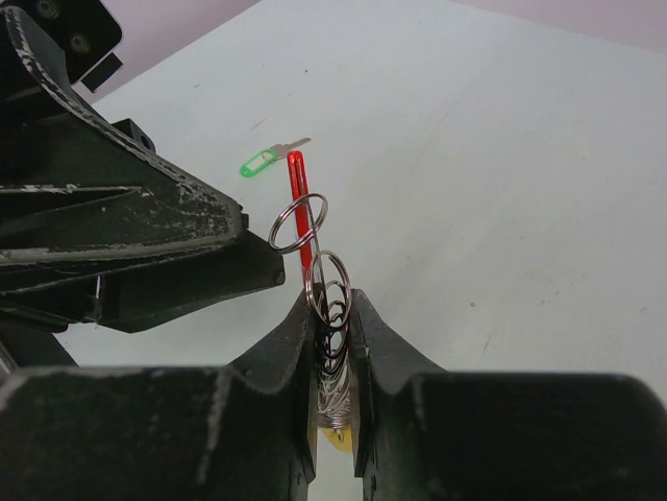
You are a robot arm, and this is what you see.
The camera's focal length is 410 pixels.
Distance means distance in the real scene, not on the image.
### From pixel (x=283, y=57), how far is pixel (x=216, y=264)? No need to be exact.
Around 53 centimeters.

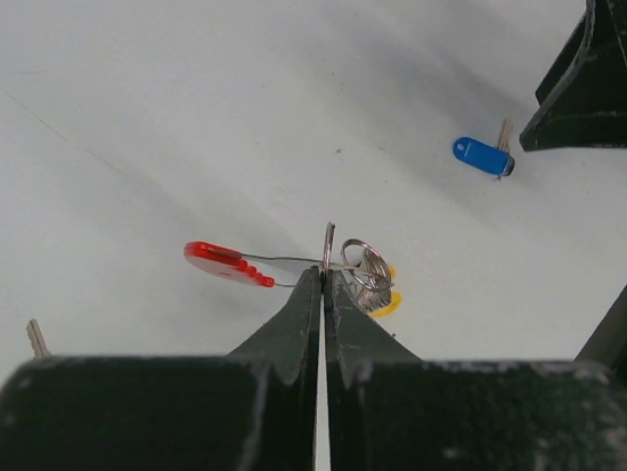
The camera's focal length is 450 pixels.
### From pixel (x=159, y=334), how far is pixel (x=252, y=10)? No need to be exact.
Around 29 centimeters.

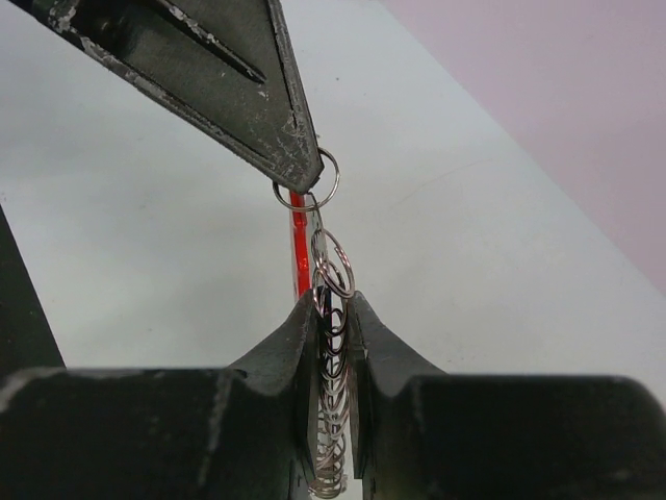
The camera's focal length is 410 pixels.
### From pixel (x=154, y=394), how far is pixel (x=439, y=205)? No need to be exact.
Around 52 centimeters.

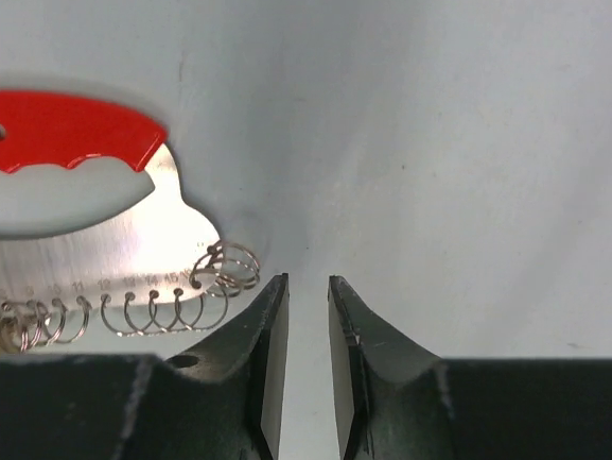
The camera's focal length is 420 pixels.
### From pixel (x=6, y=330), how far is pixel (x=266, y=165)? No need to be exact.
Around 14 centimeters.

